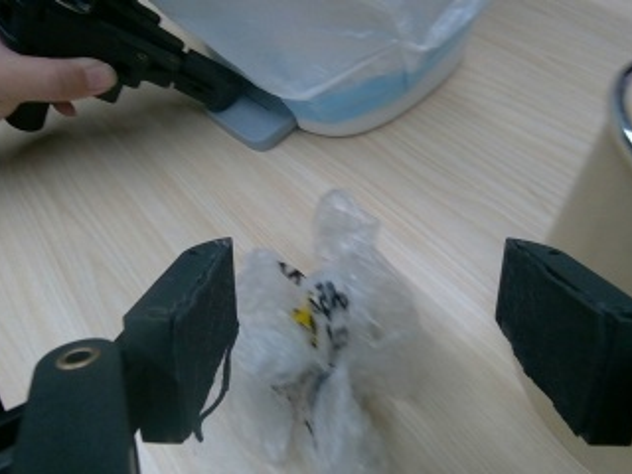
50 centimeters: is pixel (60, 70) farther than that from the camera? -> No.
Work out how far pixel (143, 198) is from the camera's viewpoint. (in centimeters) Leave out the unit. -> 27.8
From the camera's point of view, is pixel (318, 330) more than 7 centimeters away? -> Yes.
